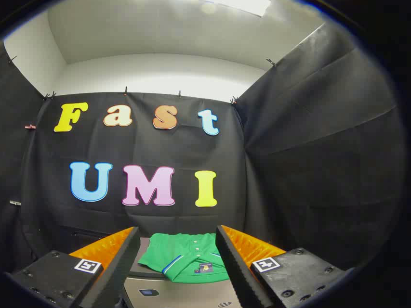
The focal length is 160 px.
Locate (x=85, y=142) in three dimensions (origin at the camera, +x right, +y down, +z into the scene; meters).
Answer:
(-0.887, -0.117, 0.933)

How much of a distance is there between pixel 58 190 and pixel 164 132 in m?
0.96

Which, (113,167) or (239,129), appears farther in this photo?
(239,129)

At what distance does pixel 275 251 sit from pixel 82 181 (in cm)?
115.2

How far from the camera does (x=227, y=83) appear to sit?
1.98 meters

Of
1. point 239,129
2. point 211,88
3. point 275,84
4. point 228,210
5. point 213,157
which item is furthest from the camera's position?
point 211,88

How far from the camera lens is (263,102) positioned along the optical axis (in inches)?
40.74

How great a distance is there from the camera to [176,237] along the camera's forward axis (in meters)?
0.46

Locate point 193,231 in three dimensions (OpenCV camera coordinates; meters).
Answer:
(-0.060, 0.588, 0.941)

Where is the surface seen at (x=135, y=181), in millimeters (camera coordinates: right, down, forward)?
(-463, 210, 959)

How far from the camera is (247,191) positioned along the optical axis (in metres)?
1.11

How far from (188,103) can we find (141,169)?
2.669 ft

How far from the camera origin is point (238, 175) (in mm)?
1181

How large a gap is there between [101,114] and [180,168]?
843 mm

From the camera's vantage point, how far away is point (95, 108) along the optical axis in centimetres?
106.9

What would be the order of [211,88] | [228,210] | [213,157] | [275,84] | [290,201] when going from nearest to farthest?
1. [290,201]
2. [275,84]
3. [228,210]
4. [213,157]
5. [211,88]

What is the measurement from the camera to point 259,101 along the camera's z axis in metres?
1.11

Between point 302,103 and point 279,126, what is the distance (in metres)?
0.24

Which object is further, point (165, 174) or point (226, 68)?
point (226, 68)

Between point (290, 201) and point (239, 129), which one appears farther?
point (239, 129)

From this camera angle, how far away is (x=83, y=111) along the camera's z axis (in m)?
1.02

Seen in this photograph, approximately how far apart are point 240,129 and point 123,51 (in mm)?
2420

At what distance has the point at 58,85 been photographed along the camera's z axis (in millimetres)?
1268
